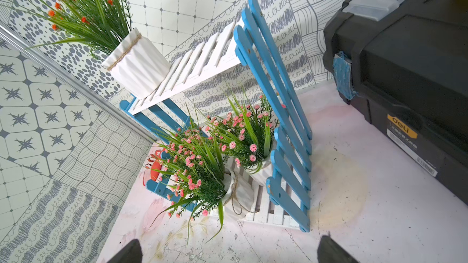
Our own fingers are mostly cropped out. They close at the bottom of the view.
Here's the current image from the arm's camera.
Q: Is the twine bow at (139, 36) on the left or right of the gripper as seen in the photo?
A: left
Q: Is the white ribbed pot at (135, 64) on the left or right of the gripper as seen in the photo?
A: left
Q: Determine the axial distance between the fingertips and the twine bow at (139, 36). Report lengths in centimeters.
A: ~27.8cm
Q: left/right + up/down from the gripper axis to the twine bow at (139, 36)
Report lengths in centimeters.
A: 14.8cm left, 10.5cm up
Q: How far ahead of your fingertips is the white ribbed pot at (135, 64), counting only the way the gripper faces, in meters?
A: ~0.255m
